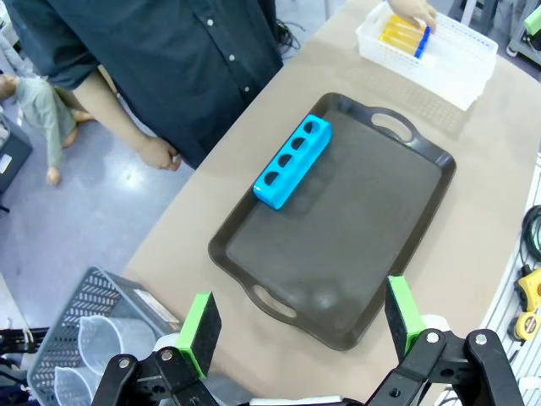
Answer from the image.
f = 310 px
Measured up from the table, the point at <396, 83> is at 0 mm.
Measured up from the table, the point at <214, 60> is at 85 mm.
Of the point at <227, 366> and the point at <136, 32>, the point at <227, 366> is lower.
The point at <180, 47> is 155 mm above the table.
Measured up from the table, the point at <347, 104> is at 16 mm.
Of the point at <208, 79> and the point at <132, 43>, the point at <208, 79> is lower.
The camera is 504 mm above the table.
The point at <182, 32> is 178 mm above the table.
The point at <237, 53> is 64 mm above the table.
